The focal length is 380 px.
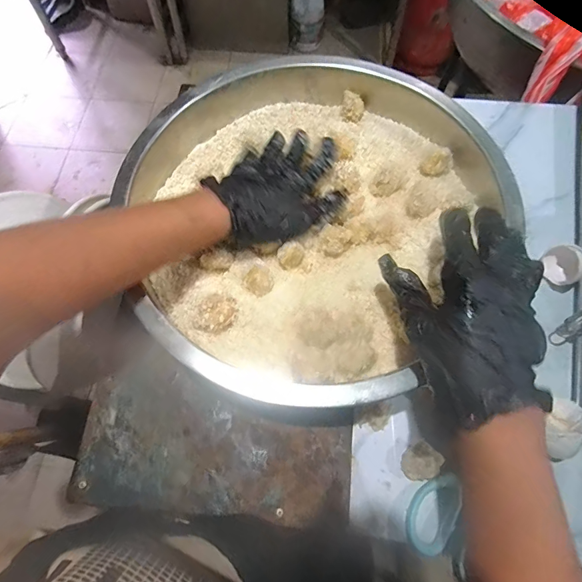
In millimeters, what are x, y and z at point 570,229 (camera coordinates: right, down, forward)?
(313, -69, 435)

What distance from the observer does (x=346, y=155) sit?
1.418 ft

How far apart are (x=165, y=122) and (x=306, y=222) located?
0.622ft

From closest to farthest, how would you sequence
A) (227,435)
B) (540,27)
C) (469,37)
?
(227,435), (540,27), (469,37)

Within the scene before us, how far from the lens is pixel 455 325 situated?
0.836 feet

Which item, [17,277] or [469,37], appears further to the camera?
[469,37]

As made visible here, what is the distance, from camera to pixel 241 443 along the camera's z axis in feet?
1.157

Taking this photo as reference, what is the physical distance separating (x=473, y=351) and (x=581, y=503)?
214mm

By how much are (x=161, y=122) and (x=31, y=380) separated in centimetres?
33.7

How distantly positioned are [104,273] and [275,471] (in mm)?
222

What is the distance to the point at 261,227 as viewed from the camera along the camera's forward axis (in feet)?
1.118

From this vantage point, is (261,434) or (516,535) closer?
(516,535)

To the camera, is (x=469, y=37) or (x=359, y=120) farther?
(x=469, y=37)

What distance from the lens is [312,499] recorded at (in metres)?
0.340

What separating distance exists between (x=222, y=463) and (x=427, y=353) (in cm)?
20.9

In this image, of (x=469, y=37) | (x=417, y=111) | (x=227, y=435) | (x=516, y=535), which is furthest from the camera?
(x=469, y=37)

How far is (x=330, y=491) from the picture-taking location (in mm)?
341

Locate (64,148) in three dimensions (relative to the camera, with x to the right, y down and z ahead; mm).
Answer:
(-1010, -636, 1680)

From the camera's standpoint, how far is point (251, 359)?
1.120ft

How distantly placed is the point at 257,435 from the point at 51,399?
0.317 m

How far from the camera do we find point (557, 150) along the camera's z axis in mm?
478

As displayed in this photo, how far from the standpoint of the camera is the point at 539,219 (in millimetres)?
444

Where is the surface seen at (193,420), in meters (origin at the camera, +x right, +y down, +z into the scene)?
(-0.092, 0.121, 0.362)
